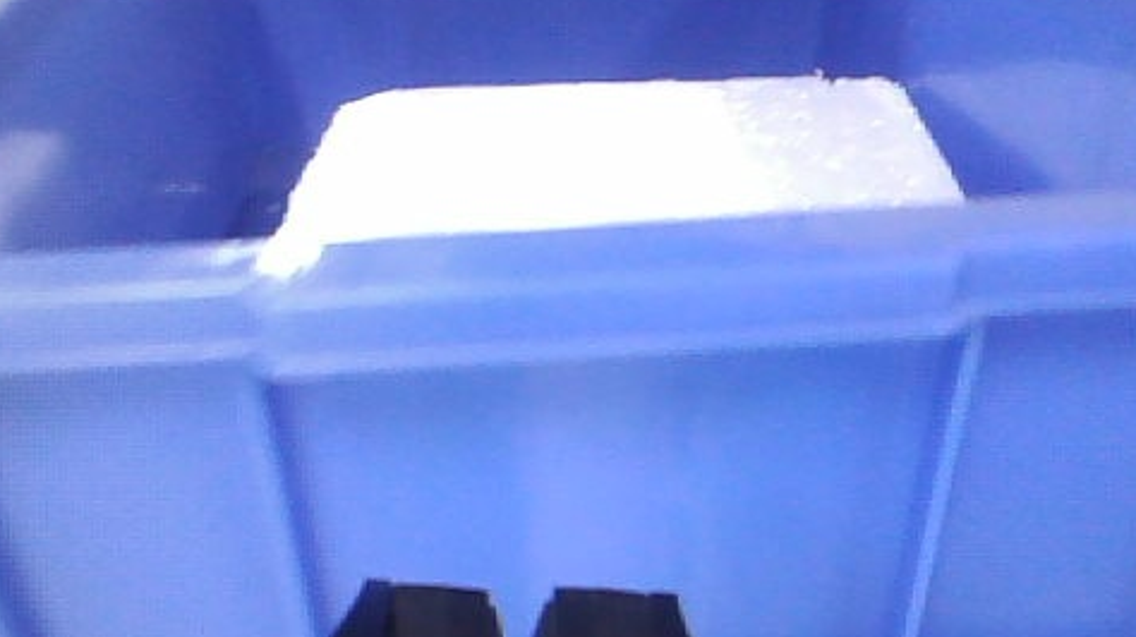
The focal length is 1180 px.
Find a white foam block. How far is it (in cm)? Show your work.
Pixel: (633, 152)
Endpoints: (291, 192), (920, 118)
Size in pixels = sqrt((920 - 291)**2 + (192 - 118)**2) = 633 px
Real size ~ 24.8 cm
Depth = focal length * real size / size in pixels = 1180 * 24.8 / 633 = 46.2 cm
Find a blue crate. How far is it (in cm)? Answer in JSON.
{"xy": [585, 465], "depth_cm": 24.4}
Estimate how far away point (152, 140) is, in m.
0.466
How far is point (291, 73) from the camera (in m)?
0.647
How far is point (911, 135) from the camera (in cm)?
45.8
